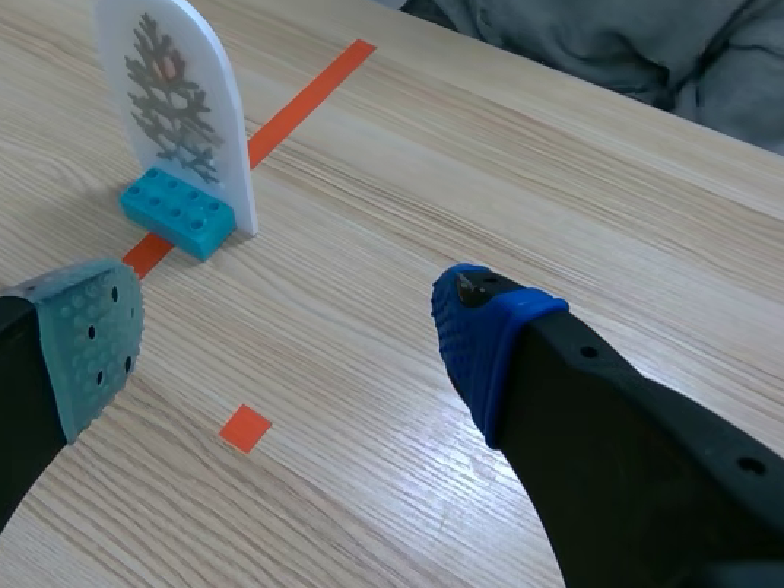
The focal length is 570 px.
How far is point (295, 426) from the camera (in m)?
0.296
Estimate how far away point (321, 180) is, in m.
0.398
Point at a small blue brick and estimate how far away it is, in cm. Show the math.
Pixel: (171, 207)
Endpoints: (130, 188), (225, 237)
Size in the image = sqrt((225 - 130)^2 + (237 - 188)^2) = 107 px
Physical size: about 6.7 cm
Depth = focal length * physical size / size in the image = 570 * 6.7 / 107 = 35.7 cm
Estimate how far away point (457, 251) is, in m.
0.369
